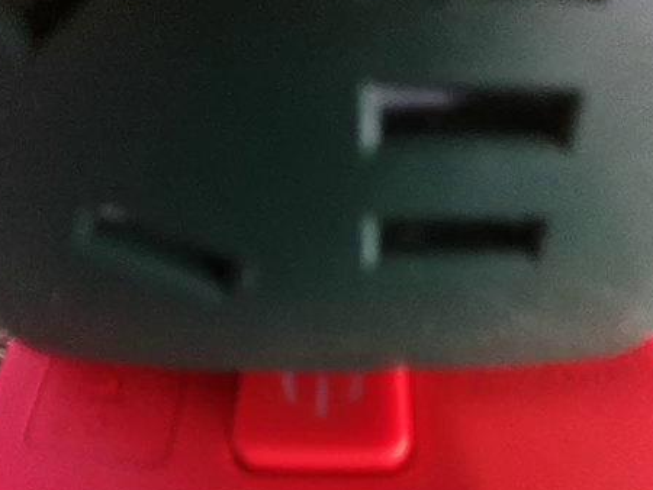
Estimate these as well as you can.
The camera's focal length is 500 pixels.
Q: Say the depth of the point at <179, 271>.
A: 0.054 metres
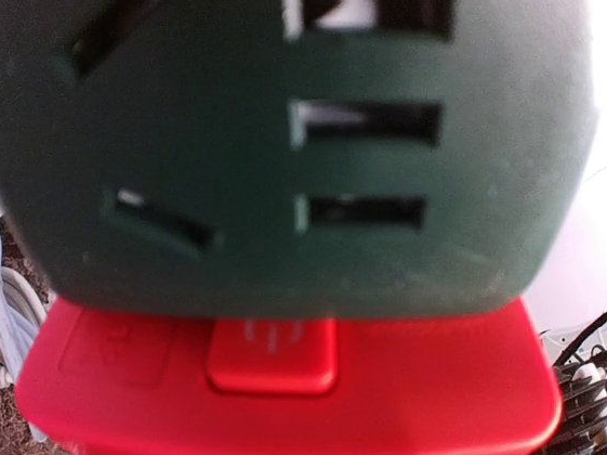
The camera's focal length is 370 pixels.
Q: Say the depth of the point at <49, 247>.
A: 0.051 metres
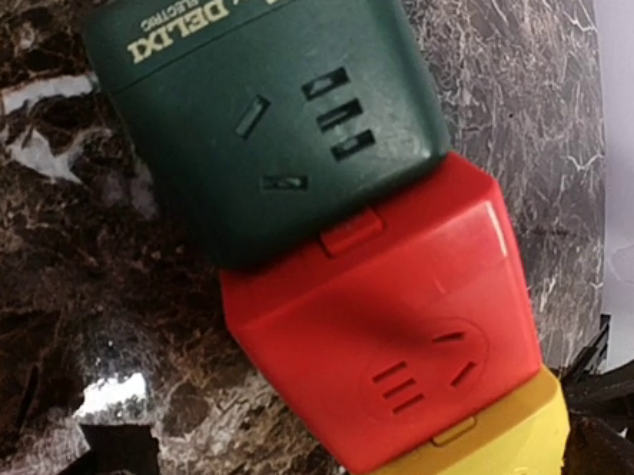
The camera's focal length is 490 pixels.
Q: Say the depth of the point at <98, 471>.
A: 0.078 metres
